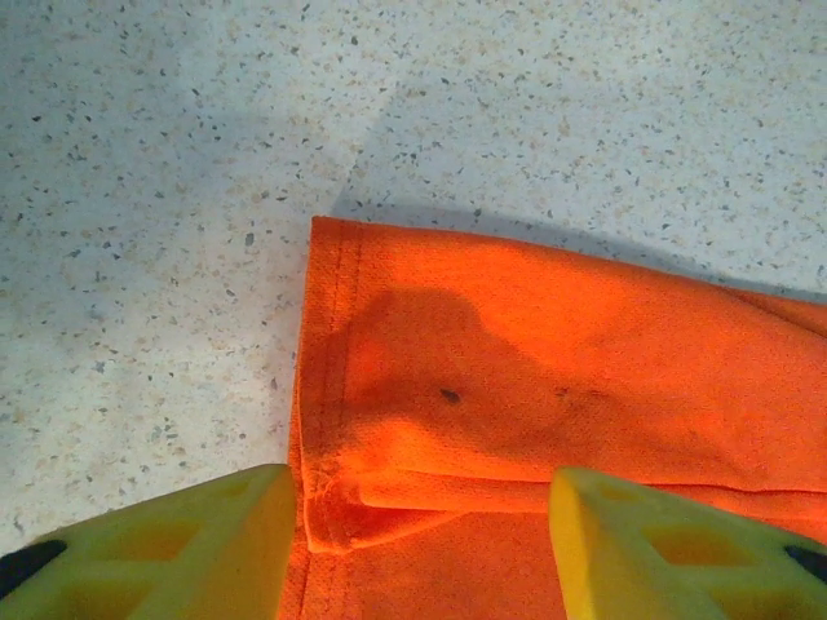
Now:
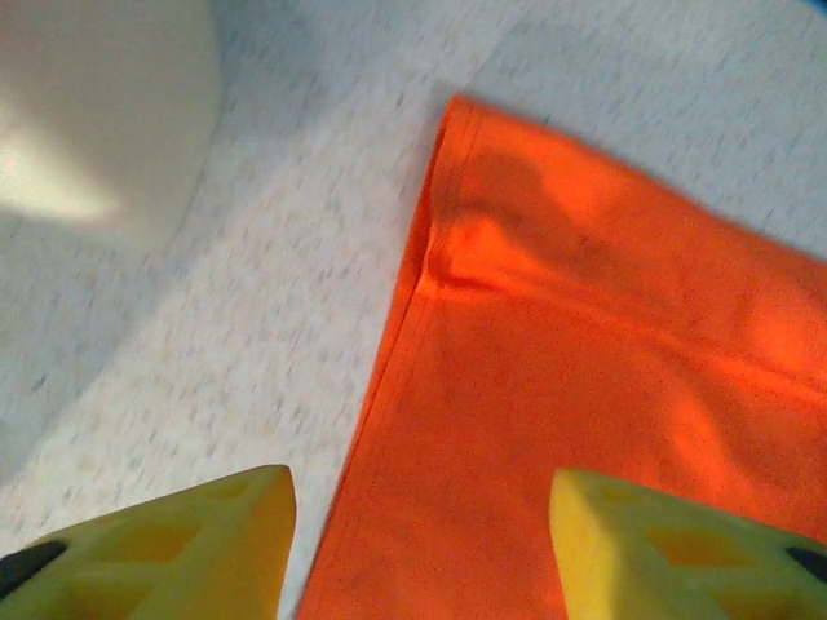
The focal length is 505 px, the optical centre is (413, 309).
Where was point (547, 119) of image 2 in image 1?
[476, 213]
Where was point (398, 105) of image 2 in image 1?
[247, 246]
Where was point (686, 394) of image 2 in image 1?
hidden
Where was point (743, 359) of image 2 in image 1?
out of view
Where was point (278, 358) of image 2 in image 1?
out of view
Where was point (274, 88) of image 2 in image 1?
[46, 266]
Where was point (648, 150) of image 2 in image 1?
[631, 223]
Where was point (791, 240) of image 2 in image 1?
out of view
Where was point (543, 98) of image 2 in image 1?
[465, 185]
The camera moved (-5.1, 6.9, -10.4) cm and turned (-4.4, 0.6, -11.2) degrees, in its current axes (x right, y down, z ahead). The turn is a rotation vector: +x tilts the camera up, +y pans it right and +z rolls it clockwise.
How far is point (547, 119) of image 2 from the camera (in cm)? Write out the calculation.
Same point in image 1: (476, 213)
Lens distortion: small
Without the rotation = (476, 213) rotated by (4.4, -0.6, 11.2) degrees = (493, 186)
Disparity in y = 186 - 119 = 67 px
Pixels from centre = 186 - 309 = -123 px
Depth = (focal length * move down - pixels from centre * move ahead) / disparity = (505 * 6.9 - (-123) * (-10.4)) / 67 = (3484.5 - 1279.2) / 67 = 2205.3 / 67 = 32.9 cm
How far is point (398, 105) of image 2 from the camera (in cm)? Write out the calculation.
Same point in image 1: (247, 246)
Lens distortion: small
Without the rotation = (247, 246) rotated by (4.4, -0.6, 11.2) degrees = (258, 174)
Disparity in x = 258 - 398 = -140 px
Pixels from centre = 258 - 413 = -155 px
Depth = (focal length * move right - pixels from centre * move ahead) / disparity = (505 * (-5.1) - (-155) * (-10.4)) / (-140) = (-2575.5 - 1612) / (-140) = -4187.5 / (-140) = 29.9 cm
